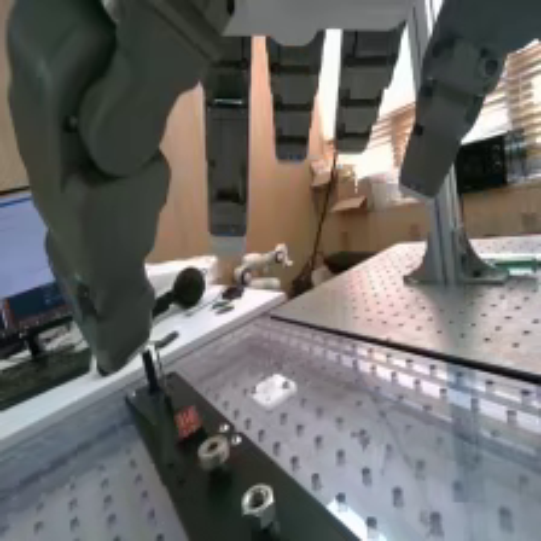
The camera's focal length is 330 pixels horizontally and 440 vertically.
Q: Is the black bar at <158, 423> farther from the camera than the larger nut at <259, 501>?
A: Yes
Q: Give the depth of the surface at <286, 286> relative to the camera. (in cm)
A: 331.8 centimeters
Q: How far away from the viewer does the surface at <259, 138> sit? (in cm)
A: 317.2 centimeters
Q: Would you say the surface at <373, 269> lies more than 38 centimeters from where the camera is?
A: Yes
